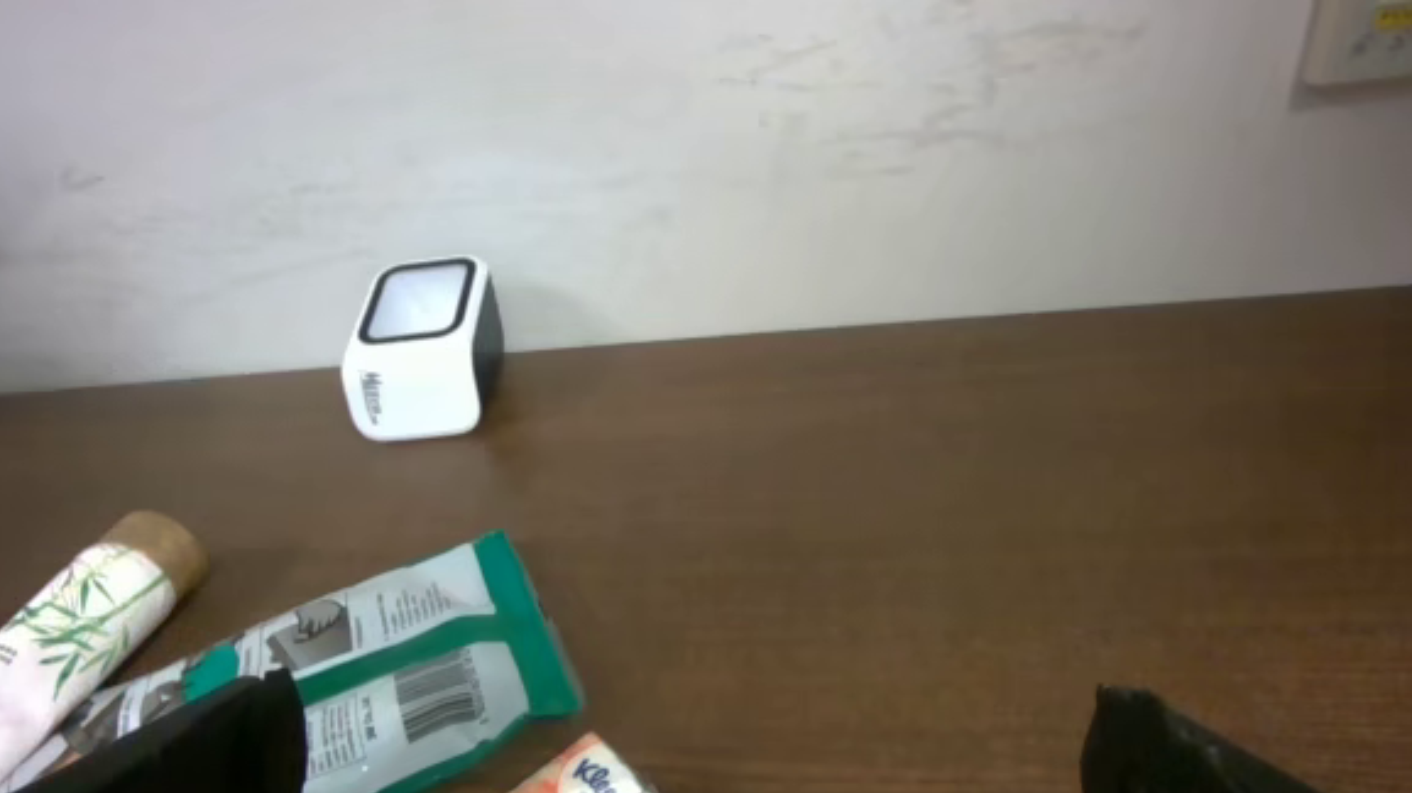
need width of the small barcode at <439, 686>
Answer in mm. 31
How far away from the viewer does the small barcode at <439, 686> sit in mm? 315
